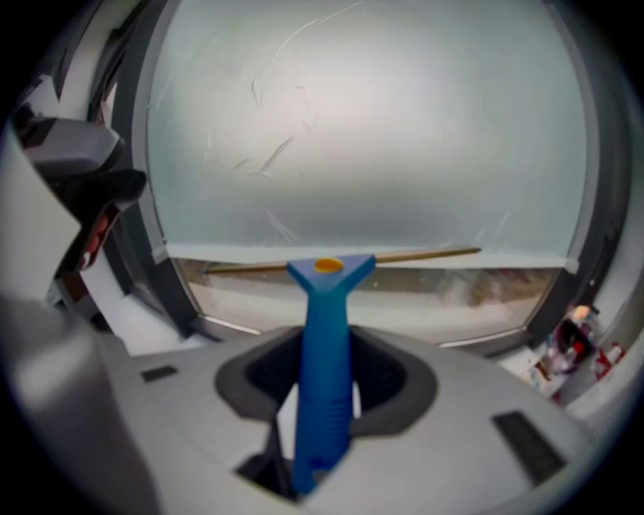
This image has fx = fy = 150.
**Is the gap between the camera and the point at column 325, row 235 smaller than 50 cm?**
yes

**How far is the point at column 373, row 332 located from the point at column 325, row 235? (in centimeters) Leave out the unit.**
23.5

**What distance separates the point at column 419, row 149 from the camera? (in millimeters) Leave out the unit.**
206

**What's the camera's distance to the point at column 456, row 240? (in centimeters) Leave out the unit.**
26.4

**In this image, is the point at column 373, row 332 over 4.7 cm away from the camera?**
yes

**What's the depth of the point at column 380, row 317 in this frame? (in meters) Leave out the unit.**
0.563

